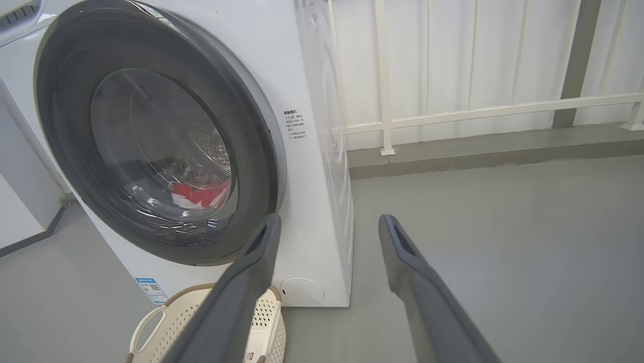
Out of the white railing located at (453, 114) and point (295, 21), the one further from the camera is the white railing located at (453, 114).
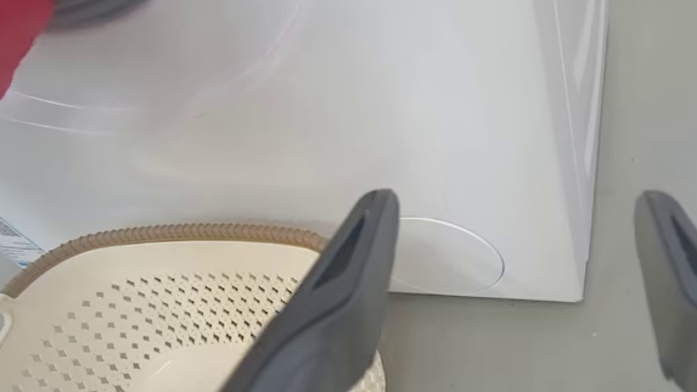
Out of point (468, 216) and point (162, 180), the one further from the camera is point (162, 180).
